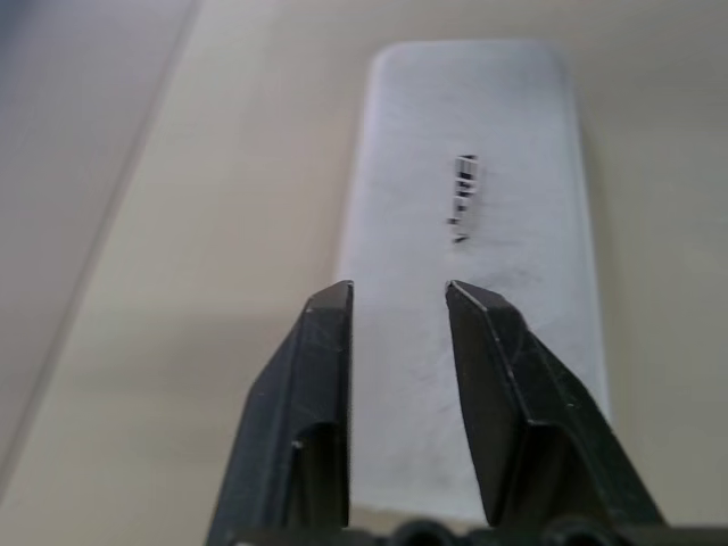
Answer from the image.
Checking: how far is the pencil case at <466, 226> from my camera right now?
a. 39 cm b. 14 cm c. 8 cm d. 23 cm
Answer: b.
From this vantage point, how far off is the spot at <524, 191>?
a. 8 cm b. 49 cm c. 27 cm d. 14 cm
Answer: d.
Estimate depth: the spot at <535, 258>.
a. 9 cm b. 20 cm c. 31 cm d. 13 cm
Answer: d.
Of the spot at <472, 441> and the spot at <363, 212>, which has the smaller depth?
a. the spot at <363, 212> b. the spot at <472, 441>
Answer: b.
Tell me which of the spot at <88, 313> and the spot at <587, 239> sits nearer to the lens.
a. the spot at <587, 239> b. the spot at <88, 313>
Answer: a.
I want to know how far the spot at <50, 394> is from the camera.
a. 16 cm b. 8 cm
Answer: a.
